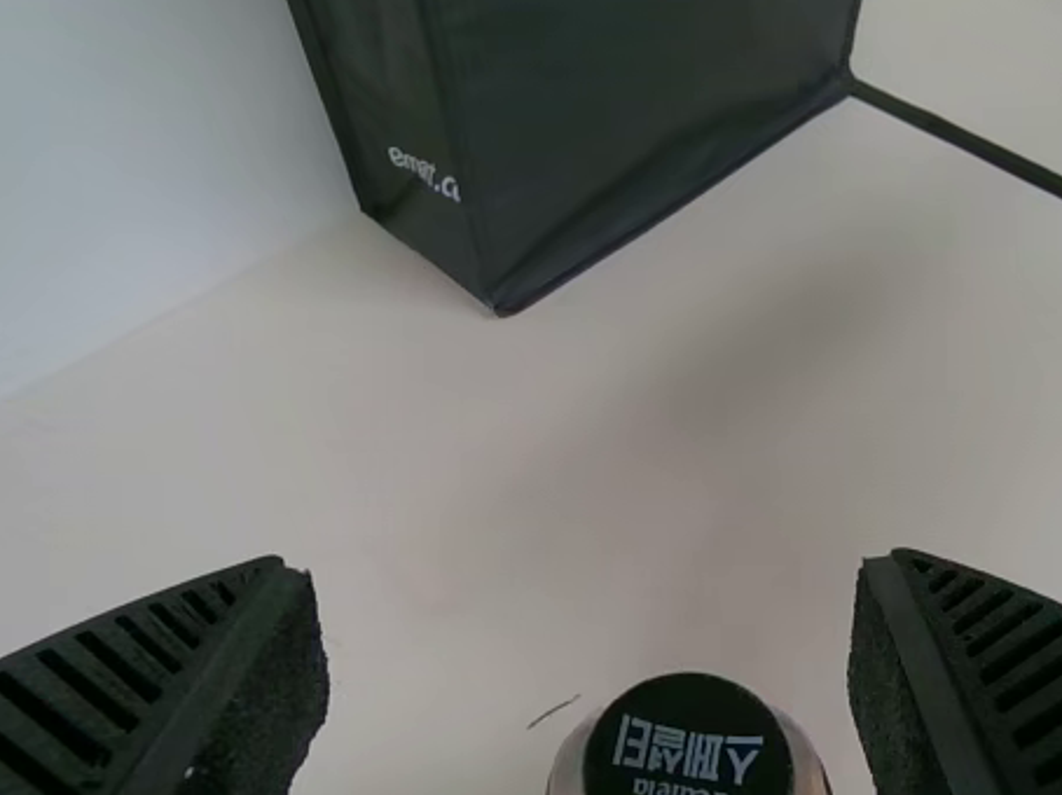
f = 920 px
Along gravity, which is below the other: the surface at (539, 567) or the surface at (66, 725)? surface at (539, 567)
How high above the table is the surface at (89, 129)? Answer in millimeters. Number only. 102
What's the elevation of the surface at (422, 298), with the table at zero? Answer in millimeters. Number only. 0
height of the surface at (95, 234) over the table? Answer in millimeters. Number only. 56
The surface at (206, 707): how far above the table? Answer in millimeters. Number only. 247
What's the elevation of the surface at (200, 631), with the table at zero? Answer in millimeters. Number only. 239
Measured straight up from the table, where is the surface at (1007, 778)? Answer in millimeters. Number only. 250
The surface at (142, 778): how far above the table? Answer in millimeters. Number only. 252
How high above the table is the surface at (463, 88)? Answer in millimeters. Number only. 118
